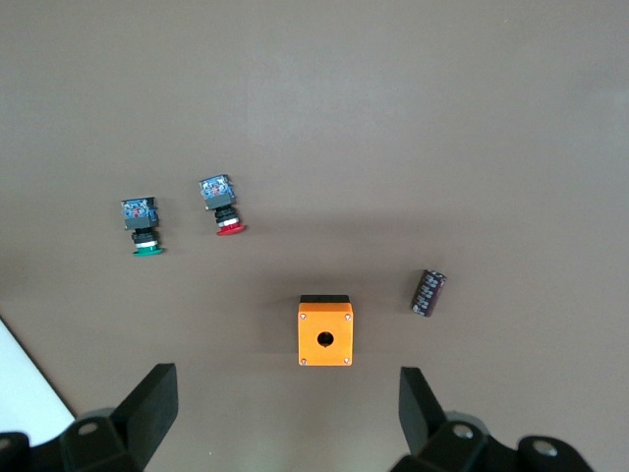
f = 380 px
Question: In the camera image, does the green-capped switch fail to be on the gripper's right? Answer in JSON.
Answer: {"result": "yes"}

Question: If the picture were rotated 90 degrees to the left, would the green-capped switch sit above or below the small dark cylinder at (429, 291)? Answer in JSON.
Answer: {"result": "below"}

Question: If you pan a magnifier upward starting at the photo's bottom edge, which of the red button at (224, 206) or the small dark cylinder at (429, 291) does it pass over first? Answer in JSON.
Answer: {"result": "the small dark cylinder"}

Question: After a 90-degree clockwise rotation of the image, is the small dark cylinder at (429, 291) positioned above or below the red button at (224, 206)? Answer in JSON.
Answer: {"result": "below"}

